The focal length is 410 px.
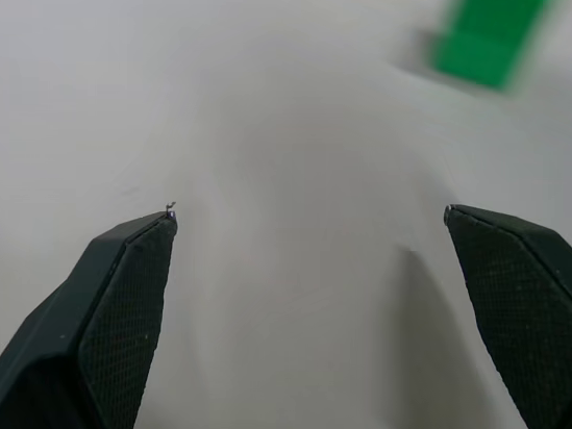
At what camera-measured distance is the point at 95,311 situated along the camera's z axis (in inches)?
2.38

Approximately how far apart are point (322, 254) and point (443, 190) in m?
0.045

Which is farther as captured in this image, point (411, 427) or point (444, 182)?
point (444, 182)

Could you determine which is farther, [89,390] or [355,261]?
[355,261]

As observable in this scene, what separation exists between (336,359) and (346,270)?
0.024m

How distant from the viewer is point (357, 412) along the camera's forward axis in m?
0.092

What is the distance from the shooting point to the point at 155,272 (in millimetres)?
86

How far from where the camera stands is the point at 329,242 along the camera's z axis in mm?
118

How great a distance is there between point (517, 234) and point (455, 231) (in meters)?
0.025

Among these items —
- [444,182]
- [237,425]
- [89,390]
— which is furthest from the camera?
[444,182]

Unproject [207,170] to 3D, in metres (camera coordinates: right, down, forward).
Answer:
(-0.026, -0.015, 0.134)

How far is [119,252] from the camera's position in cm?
7.1

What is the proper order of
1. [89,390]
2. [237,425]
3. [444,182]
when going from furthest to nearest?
[444,182]
[237,425]
[89,390]

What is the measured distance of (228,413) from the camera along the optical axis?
9.0 cm

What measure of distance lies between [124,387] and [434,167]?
11.0 cm

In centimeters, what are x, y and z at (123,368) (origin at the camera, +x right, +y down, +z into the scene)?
(-2.7, 2.5, 6.7)

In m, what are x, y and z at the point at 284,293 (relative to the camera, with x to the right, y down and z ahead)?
(0.000, 0.021, 0.109)

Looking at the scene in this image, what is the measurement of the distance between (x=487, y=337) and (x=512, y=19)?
0.115 m

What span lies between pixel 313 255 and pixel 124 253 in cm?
5.8

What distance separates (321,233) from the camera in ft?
0.394

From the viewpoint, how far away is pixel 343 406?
0.093 metres

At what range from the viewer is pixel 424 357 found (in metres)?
0.099
